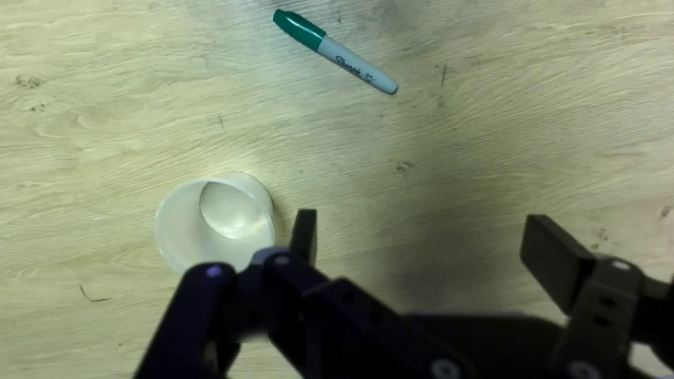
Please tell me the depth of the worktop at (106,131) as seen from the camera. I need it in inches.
About 16.6 in.

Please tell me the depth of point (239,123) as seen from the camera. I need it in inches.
About 16.4 in.

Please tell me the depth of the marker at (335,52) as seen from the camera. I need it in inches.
About 15.0 in.

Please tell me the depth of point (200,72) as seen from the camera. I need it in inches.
About 15.7 in.

